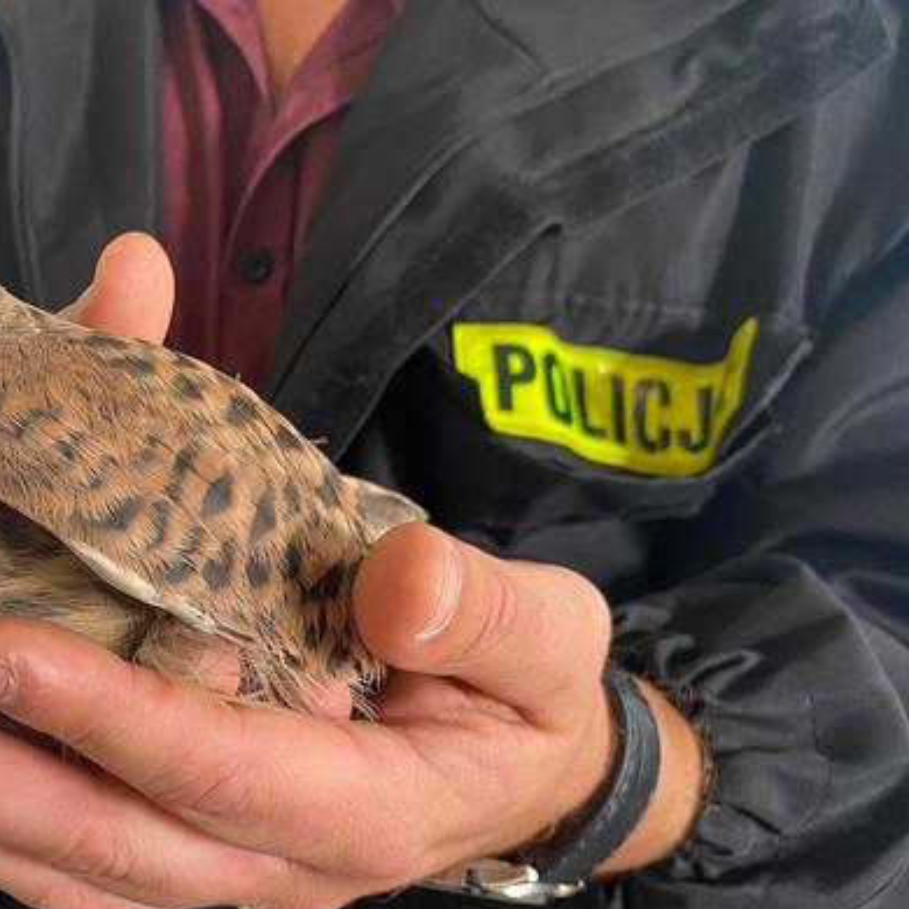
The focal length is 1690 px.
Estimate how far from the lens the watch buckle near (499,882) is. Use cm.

36.5 cm.

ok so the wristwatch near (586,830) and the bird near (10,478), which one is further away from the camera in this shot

The wristwatch.

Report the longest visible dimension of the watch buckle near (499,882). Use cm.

3.5 cm.

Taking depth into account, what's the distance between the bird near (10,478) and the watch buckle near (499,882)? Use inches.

5.9 in.

